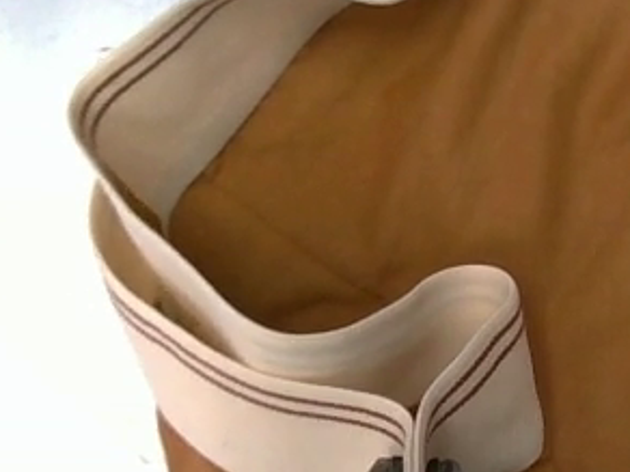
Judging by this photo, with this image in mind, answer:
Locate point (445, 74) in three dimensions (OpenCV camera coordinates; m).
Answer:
(0.030, -0.036, 0.192)

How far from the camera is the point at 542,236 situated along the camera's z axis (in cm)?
18.0

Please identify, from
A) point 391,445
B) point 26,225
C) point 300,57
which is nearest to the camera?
point 391,445

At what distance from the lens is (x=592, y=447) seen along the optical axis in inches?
6.74

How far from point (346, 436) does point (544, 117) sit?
82mm

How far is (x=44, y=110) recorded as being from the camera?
0.756 feet

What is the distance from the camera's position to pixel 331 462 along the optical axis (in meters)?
0.160

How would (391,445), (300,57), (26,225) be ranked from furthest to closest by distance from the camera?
(26,225), (300,57), (391,445)

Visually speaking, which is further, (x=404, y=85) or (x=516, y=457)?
(x=404, y=85)

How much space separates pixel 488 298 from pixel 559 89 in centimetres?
5.2

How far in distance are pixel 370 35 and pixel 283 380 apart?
85 millimetres

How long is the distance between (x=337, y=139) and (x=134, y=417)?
0.085m

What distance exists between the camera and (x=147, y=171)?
196mm

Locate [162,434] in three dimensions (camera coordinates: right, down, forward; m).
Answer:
(-0.036, 0.048, 0.208)

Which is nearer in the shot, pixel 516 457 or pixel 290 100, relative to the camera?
pixel 516 457

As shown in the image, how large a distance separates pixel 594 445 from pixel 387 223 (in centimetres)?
6.8

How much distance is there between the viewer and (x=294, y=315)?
197mm

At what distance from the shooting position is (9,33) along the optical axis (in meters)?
0.235

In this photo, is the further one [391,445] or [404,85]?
[404,85]

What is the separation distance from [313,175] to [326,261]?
0.020 meters

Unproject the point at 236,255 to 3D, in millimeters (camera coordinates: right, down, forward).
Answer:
(-18, 5, 203)

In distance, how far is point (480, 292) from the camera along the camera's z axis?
163 mm

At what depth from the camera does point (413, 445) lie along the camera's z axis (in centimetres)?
13.9
